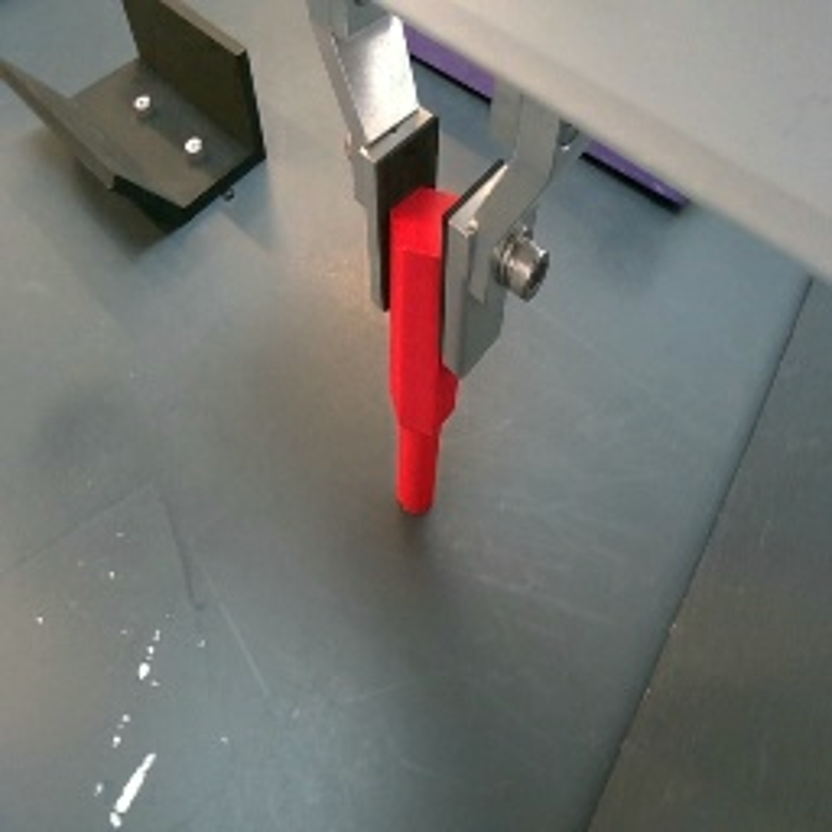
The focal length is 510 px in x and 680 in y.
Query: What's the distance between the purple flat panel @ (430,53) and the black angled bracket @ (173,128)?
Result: Close to 166 millimeters.
